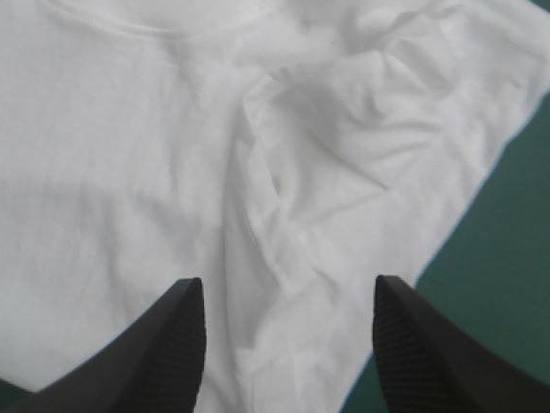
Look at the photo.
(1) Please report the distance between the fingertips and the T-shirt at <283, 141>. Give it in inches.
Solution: 5.0in.
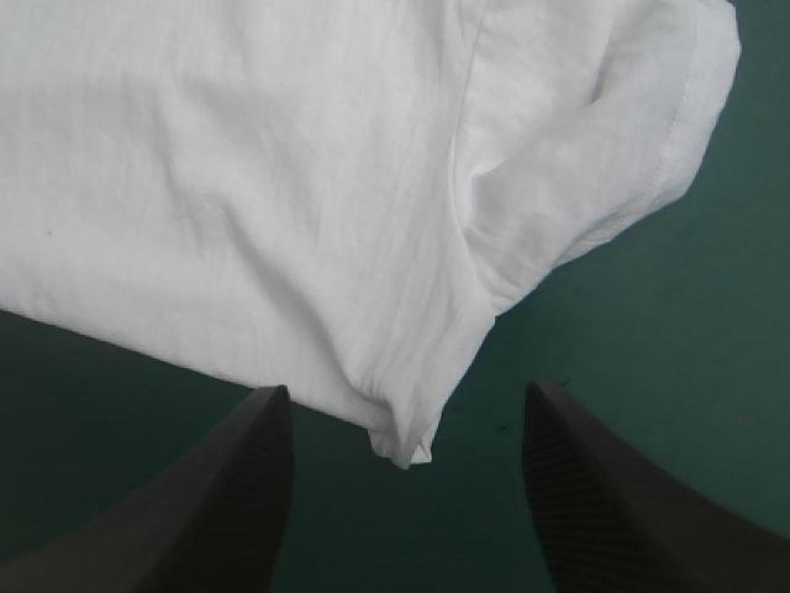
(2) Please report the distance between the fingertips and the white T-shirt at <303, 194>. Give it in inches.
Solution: 6.3in.
